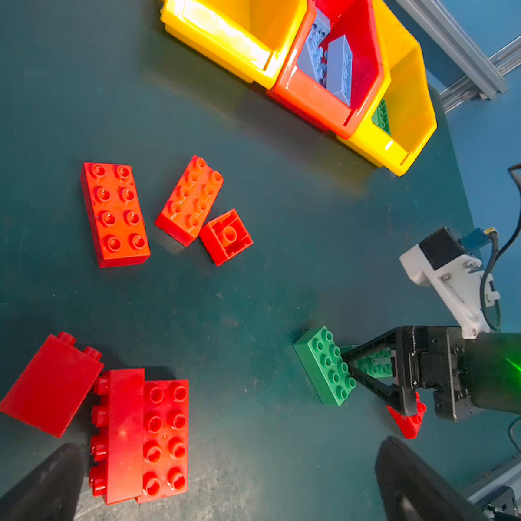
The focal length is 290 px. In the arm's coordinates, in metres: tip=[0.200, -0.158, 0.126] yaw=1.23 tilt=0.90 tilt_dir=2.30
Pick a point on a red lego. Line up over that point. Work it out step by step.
Red lego: at (45, 397)
Going straight down, the gripper lands at: (142, 417)
Offset right in the image ≈ -0.050 m
Offset up in the image ≈ 0.011 m
Image right, in the arm's axes = (cos(yaw), sin(yaw)) = (cos(1.23), sin(1.23)) = (0.334, 0.942)
Image up, in the arm's axes = (-sin(yaw), cos(yaw)) = (-0.942, 0.334)
Move = offset right * image right + offset up * image up = -0.050 * (0.334, 0.942) + 0.011 * (-0.942, 0.334) = (-0.027, -0.043) m
Goal = tip + move = (0.200, -0.158) + (-0.027, -0.043) = (0.173, -0.201) m
Length of the move = sqrt((-0.027)^2 + (-0.043)^2) = 0.051 m
Lined up before moving (within 0.02 m)? 0.051 >= 0.02, so no
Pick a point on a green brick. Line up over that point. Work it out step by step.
Green brick: at (317, 350)
Going straight down, the gripper lands at: (142, 417)
Offset right in the image ≈ 0.156 m
Offset up in the image ≈ 0.041 m
Image right, in the arm's axes = (cos(yaw), sin(yaw)) = (cos(1.23), sin(1.23)) = (0.334, 0.942)
Image up, in the arm's axes = (-sin(yaw), cos(yaw)) = (-0.942, 0.334)
Move = offset right * image right + offset up * image up = 0.156 * (0.334, 0.942) + 0.041 * (-0.942, 0.334) = (0.013, 0.161) m
Goal = tip + move = (0.200, -0.158) + (0.013, 0.161) = (0.213, 0.003) m
Length of the move = sqrt(0.013^2 + 0.161^2) = 0.162 m
Lined up before moving (within 0.02 m)? 0.162 >= 0.02, so no
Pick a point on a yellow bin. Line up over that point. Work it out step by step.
Yellow bin: at (242, 33)
Going straight down, the gripper lands at: (142, 417)
Offset right in the image ≈ 0.060 m
Offset up in the image ≈ 0.299 m
Image right, in the arm's axes = (cos(yaw), sin(yaw)) = (cos(1.23), sin(1.23)) = (0.334, 0.942)
Image up, in the arm's axes = (-sin(yaw), cos(yaw)) = (-0.942, 0.334)
Move = offset right * image right + offset up * image up = 0.060 * (0.334, 0.942) + 0.299 * (-0.942, 0.334) = (-0.262, 0.156) m
Goal = tip + move = (0.200, -0.158) + (-0.262, 0.156) = (-0.062, -0.002) m
Length of the move = sqrt((-0.262)^2 + 0.156^2) = 0.305 m
Lined up before moving (within 0.02 m)? 0.305 >= 0.02, so no
